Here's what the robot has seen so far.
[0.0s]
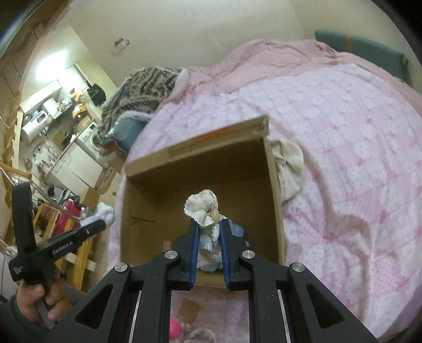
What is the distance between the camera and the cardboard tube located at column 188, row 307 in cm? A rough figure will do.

23 cm

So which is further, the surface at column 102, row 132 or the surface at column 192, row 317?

the surface at column 102, row 132

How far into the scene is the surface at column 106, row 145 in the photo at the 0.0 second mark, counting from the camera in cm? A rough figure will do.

55 cm

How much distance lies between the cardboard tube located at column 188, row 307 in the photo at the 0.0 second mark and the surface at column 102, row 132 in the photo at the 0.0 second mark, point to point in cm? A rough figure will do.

112 cm

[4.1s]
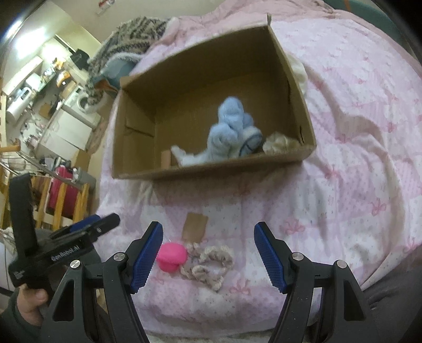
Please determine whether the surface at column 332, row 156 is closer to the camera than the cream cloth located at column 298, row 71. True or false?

true

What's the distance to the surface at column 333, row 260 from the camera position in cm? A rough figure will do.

13 cm

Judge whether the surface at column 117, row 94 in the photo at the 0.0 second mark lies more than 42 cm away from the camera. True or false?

true

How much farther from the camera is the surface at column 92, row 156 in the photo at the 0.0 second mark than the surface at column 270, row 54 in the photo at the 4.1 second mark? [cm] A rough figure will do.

212 cm

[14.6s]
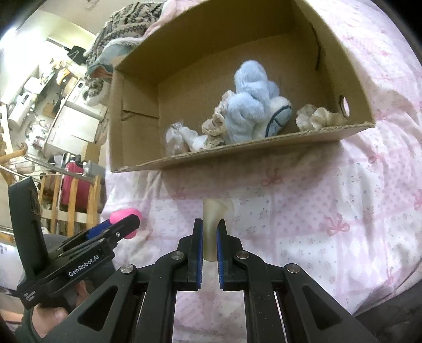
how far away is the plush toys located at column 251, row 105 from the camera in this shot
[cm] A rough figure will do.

13 cm

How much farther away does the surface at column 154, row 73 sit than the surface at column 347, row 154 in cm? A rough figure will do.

11 cm

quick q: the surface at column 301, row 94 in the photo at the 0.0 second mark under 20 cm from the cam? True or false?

false

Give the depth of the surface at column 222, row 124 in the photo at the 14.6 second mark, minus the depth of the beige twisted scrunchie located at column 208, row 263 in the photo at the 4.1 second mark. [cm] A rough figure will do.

-6 cm

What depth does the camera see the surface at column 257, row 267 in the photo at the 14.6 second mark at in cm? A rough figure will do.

7 cm

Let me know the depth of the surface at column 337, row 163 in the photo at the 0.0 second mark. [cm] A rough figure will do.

26 cm

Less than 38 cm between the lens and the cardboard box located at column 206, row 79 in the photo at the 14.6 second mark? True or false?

true

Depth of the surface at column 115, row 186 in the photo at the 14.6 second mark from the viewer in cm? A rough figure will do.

33 cm

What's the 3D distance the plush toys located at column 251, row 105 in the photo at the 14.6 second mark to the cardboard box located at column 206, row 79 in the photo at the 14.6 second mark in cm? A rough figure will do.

14 cm

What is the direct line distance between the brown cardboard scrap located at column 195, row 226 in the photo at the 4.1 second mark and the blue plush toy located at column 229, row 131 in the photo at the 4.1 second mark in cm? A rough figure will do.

14 cm

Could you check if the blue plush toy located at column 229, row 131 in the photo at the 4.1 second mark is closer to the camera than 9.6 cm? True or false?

false

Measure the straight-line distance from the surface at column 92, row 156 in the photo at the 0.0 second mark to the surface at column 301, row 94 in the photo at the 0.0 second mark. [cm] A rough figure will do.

304 cm

